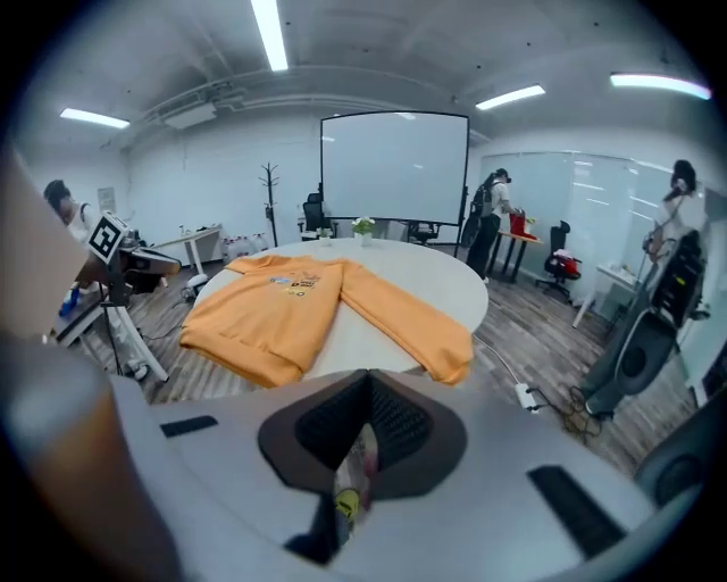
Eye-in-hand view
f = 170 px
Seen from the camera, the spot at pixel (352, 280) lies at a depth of 1.5ft.
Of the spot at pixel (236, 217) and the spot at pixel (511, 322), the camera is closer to the spot at pixel (511, 322).
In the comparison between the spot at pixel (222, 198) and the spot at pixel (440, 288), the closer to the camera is the spot at pixel (440, 288).
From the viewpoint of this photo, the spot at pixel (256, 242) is 9.1ft away.
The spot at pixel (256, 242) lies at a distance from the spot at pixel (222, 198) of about 3.7ft.
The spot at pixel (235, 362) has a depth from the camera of 0.7ft.
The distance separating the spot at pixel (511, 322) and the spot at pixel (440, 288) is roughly 5.3ft.
